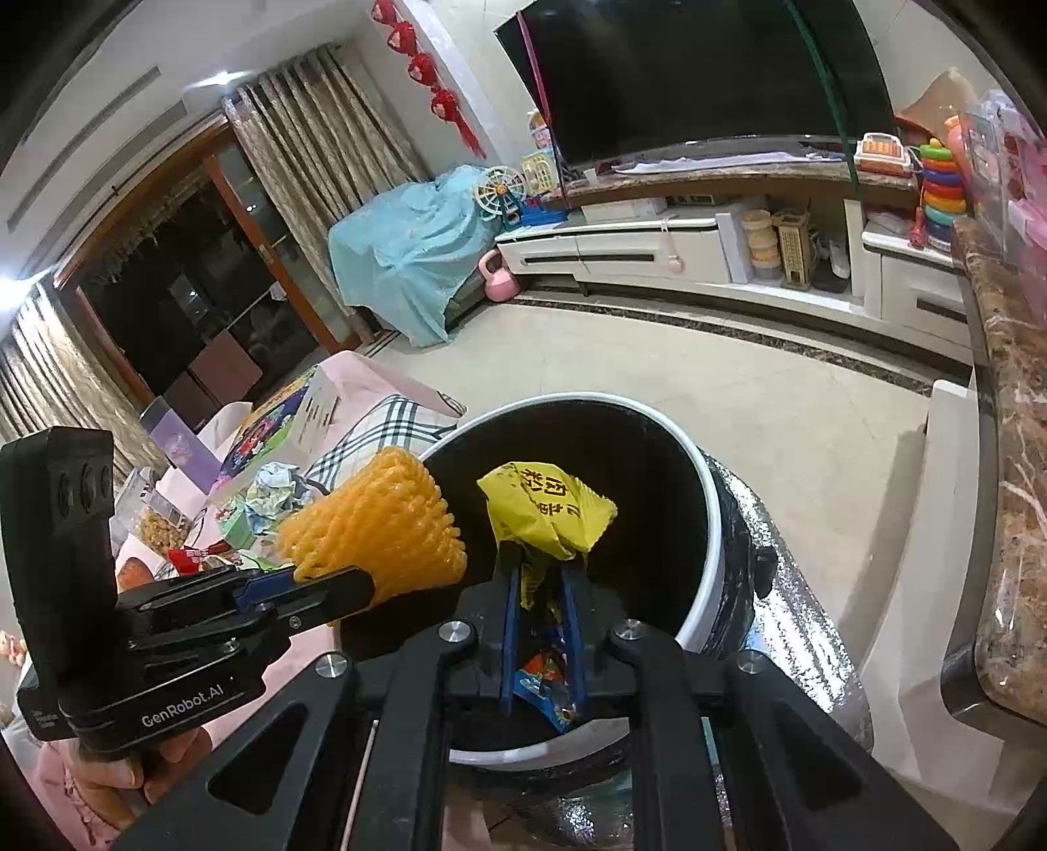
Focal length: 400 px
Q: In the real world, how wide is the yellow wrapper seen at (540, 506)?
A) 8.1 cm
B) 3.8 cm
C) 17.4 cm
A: B
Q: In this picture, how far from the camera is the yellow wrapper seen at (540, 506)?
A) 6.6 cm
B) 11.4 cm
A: B
